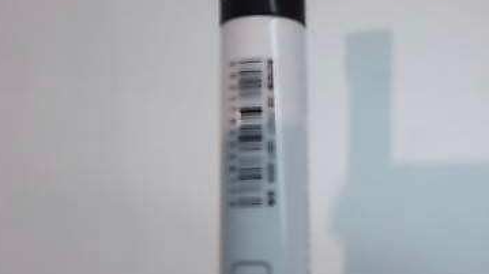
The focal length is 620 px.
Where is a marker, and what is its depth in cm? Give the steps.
Location: (262, 154)
Endpoints: (221, 158), (307, 156)
Span in the image = sqrt((307 - 221)^2 + (158 - 156)^2) = 86 px
Actual span ≈ 1.4 cm
Depth = focal length * actual span / span in the image = 620 * 1.4 / 86 = 10.1 cm
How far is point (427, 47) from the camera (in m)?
0.23
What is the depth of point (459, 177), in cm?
20.6
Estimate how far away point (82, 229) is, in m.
0.23
